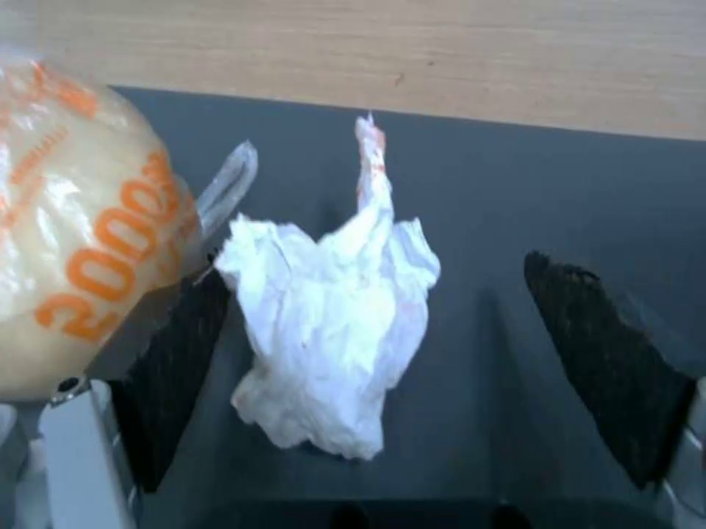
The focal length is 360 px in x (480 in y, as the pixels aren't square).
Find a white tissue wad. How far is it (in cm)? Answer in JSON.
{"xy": [330, 331], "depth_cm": 9.4}
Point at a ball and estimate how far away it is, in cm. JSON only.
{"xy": [80, 242], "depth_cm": 9.2}
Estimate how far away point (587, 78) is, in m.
0.250
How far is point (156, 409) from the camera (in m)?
0.079
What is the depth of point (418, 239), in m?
0.125
